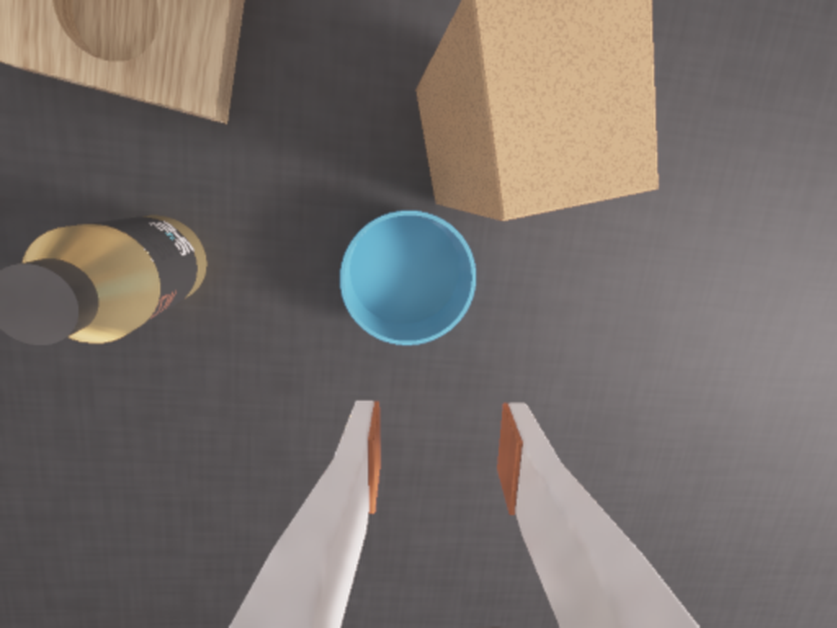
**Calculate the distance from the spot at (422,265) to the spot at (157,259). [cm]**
14 cm.

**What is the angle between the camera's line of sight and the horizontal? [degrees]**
73°.

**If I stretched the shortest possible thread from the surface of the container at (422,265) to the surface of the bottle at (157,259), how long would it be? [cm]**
8 cm.

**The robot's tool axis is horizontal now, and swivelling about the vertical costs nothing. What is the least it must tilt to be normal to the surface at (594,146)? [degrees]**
90°.

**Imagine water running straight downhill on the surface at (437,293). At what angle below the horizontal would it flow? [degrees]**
0°.

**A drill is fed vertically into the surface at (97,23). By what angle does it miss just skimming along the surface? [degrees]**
90°.

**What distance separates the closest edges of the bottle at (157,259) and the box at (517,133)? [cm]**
14 cm.

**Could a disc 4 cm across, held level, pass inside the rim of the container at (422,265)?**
Yes.

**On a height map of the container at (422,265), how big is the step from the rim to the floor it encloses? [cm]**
3 cm.

